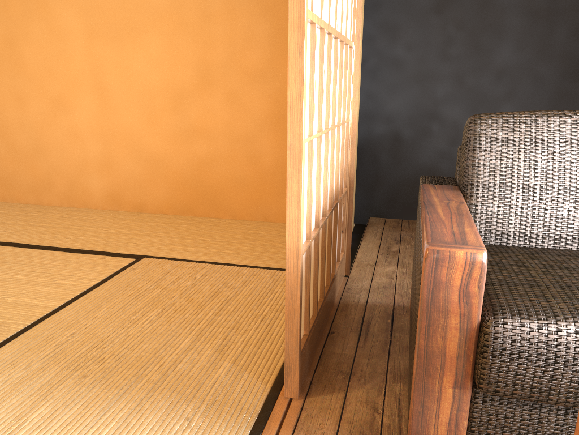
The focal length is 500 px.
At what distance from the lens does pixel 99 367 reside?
1.54 m

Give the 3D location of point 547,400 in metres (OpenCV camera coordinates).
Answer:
(0.51, 0.34, 1.00)

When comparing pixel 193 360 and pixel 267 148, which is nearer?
pixel 193 360

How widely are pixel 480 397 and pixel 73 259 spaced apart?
6.72 ft

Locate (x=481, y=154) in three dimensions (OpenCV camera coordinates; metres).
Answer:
(0.59, -0.22, 1.54)

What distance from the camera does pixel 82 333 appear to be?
1747 millimetres

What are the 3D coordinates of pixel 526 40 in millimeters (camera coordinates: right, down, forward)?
(1357, -1071, 2874)

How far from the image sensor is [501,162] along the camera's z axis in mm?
1524

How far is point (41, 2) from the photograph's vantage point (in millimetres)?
3187

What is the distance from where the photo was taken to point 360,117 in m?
3.20

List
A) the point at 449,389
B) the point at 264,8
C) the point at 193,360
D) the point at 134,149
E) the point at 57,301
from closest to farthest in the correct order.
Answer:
1. the point at 449,389
2. the point at 193,360
3. the point at 57,301
4. the point at 264,8
5. the point at 134,149

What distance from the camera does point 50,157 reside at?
11.4ft

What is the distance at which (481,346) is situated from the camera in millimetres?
1014

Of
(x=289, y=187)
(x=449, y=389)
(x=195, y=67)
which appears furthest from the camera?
(x=195, y=67)

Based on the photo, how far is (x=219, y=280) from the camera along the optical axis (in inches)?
88.0

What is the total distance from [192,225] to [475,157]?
1971 mm

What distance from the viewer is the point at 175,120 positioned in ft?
10.4

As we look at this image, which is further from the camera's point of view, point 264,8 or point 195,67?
point 195,67

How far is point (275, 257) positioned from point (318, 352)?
962 millimetres

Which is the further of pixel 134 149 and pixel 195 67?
pixel 134 149

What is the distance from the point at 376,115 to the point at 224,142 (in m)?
0.98

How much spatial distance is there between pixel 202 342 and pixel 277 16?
6.54 ft

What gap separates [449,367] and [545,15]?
256cm
